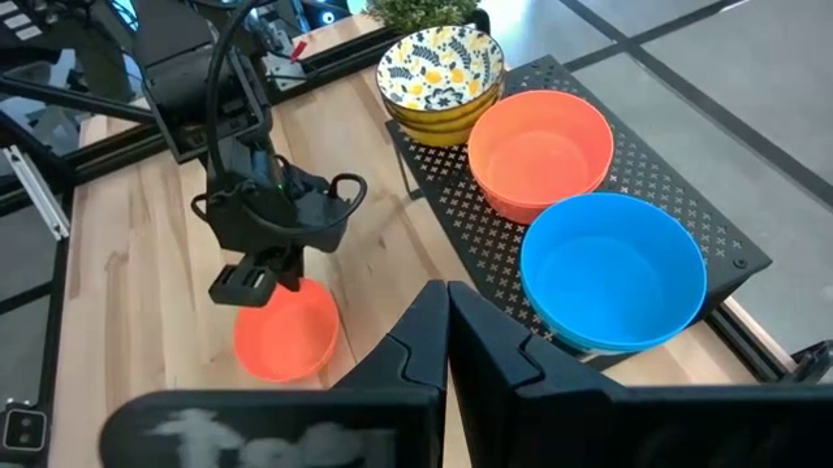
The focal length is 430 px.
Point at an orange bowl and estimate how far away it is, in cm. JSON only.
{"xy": [542, 135], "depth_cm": 40.4}
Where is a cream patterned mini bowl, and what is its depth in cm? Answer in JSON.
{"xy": [440, 72], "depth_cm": 44.5}
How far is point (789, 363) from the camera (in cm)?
39.5
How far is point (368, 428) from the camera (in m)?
0.033
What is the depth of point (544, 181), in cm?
39.2
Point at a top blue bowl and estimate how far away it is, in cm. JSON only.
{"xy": [612, 259], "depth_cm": 33.0}
